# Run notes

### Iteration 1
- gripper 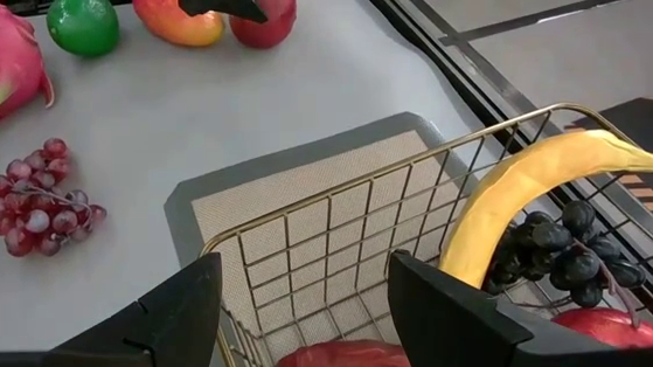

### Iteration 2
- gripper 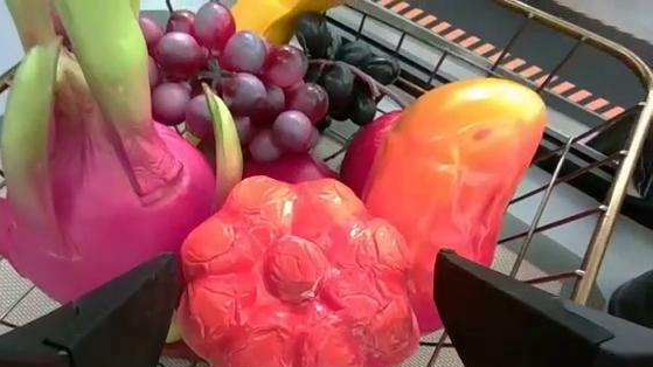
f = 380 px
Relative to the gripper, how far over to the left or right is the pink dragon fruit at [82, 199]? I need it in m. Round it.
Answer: left: 0.07
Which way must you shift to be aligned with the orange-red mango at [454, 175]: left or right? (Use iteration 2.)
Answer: right
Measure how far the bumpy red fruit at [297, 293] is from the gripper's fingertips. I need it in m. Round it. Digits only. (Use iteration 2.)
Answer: 0.01
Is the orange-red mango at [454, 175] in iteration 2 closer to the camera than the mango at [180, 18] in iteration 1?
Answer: yes
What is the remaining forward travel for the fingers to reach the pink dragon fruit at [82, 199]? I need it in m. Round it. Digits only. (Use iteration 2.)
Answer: 0.02
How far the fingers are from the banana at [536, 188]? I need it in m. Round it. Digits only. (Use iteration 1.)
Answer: 0.21
